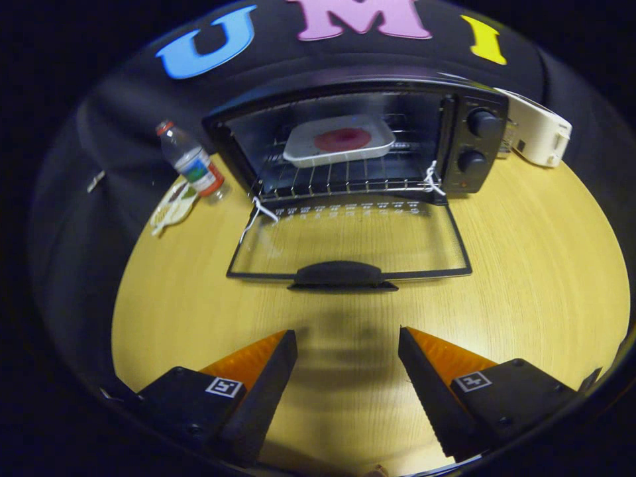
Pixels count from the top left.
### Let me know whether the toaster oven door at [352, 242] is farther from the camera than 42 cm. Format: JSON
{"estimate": false}

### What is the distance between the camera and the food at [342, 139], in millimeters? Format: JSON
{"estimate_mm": 303}

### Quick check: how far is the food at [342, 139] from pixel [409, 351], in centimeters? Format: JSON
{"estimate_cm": 32.8}

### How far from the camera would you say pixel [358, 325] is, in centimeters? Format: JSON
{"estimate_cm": 18.4}

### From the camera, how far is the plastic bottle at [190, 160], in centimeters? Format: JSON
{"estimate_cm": 23.6}

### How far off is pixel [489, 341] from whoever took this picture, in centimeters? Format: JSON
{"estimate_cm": 13.5}

